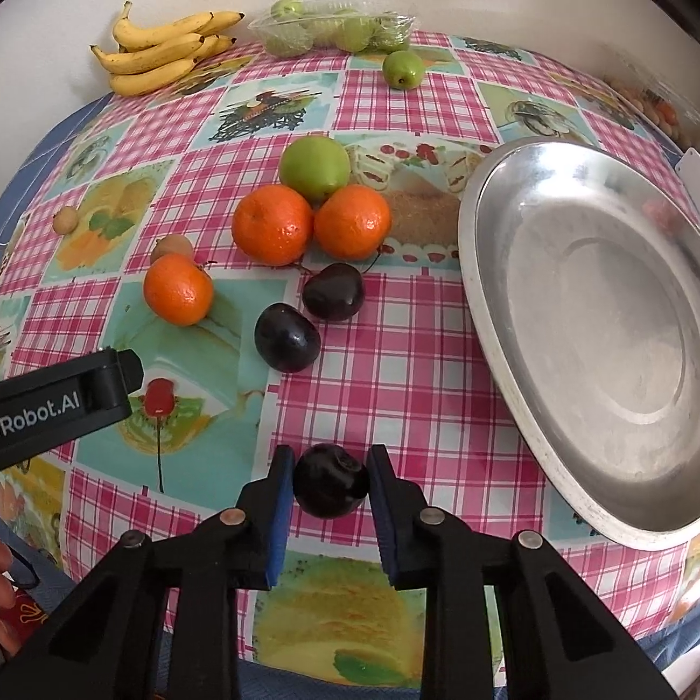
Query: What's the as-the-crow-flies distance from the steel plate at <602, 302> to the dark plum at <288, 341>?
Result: 168 mm.
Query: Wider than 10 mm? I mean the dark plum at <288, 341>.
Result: Yes.
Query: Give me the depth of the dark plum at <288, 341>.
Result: 127 mm.
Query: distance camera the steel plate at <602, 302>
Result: 132 mm.
